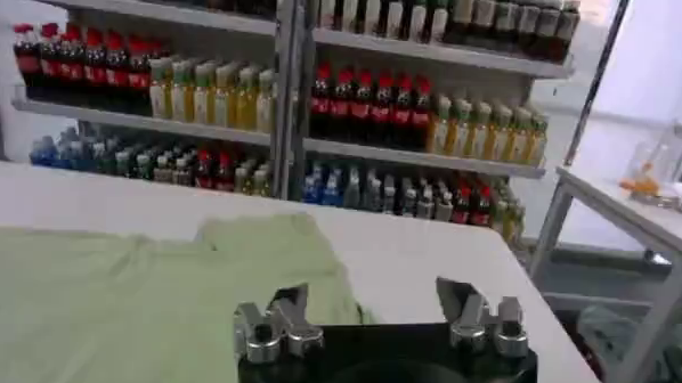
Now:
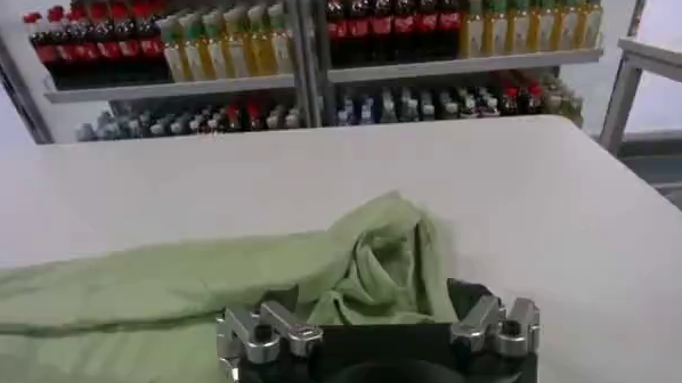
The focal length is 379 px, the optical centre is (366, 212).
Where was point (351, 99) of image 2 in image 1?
[321, 166]
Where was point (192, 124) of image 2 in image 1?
[160, 159]
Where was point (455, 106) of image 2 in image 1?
[414, 193]
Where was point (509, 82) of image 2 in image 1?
[464, 180]
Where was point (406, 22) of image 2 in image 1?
[382, 112]
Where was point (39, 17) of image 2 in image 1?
[30, 29]
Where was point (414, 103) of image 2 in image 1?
[378, 183]
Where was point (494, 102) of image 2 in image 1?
[449, 195]
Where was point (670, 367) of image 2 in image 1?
out of view
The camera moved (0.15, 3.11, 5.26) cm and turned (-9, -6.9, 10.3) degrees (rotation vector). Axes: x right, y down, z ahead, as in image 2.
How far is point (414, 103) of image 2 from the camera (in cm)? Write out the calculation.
Match in image 1: (378, 183)
Lens distortion: small
Corrected for the turn = (378, 183) rotated by (9, 6.9, -10.3) degrees = (414, 116)
Shift in y = 116 - 103 = 13 px
Pixels from centre = 116 - 212 = -96 px
Depth = (focal length * move down - pixels from centre * move ahead) / shift = (379 * 3.11 - (-96) * 5.26) / 13 = (1178.69 - (-504.96)) / 13 = 1683.65 / 13 = 129.5 cm
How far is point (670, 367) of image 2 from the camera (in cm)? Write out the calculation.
Match in image 1: out of view, so can't triangulate
Depth ~ 22.7 cm
